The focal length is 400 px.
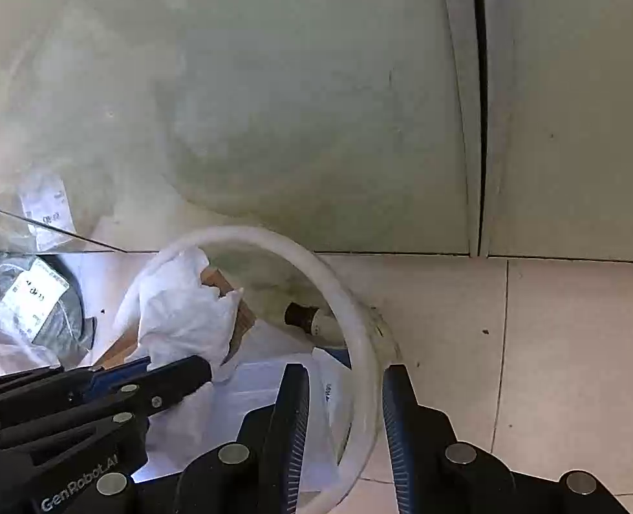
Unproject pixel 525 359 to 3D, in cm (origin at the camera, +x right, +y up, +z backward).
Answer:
(15.6, -7.6, -26.2)

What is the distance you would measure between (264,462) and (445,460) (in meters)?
0.04

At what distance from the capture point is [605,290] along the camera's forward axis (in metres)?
0.25

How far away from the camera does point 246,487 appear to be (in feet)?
0.23

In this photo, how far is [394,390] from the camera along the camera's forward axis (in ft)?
0.32

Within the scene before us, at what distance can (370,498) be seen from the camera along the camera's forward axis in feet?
0.98

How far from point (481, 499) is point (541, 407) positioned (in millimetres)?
248

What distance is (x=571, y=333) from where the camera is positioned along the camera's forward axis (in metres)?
0.25

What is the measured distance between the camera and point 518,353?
0.27 m

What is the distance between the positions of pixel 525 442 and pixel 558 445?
0.03m

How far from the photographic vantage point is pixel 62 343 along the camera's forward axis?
46.0 cm

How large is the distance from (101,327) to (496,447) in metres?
0.47

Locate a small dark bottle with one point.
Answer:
[307,319]

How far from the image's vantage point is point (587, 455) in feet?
0.74

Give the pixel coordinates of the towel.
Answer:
[184, 306]

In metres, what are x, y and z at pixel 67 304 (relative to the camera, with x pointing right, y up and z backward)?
(-0.355, -0.062, -0.485)
